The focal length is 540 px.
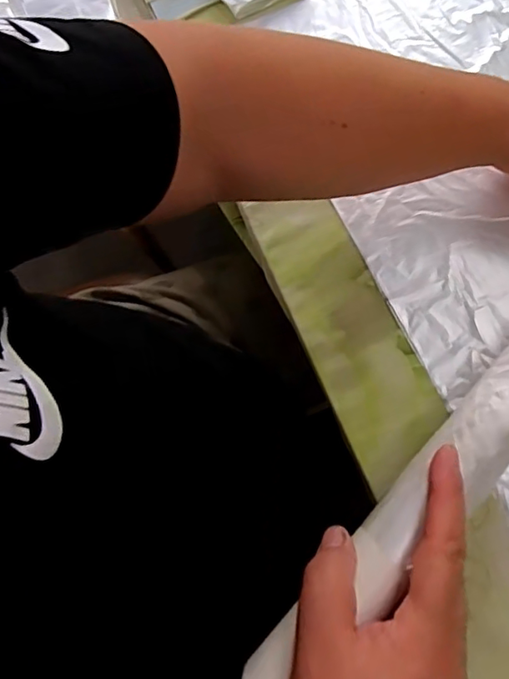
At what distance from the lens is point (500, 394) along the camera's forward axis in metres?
0.322

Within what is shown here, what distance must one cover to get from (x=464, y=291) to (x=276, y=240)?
0.147m

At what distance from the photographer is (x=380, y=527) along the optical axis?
12.93 inches

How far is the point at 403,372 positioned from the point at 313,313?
0.076 metres

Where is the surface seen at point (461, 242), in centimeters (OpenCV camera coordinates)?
(16.0, -7.4, 39.3)

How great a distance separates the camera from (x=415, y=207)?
0.402 metres

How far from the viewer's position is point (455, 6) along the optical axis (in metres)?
0.424

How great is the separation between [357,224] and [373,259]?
1.24 inches

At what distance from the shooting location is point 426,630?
28.2 centimetres

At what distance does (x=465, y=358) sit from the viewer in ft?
1.236

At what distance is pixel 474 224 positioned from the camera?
0.394m

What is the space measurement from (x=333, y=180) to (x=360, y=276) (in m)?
0.111

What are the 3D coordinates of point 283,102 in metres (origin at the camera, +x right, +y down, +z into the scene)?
(0.014, -0.120, 0.254)

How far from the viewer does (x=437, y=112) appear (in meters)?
0.273

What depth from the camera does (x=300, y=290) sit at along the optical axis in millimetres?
408

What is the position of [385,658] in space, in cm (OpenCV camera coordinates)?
(6.3, 13.0, 27.8)
